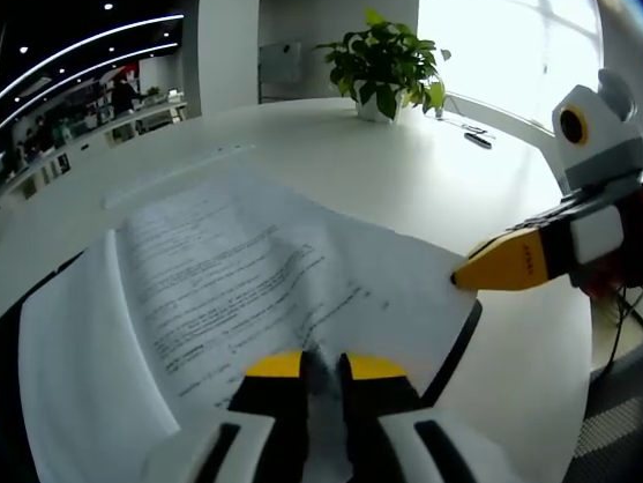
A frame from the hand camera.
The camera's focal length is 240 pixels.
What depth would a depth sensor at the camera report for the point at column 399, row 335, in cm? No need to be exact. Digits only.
13

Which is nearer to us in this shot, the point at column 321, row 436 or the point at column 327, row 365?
point at column 321, row 436

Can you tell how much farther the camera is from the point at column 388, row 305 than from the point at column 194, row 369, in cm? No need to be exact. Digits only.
3

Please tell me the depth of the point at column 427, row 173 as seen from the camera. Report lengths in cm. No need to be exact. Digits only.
35

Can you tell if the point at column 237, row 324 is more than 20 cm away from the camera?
no

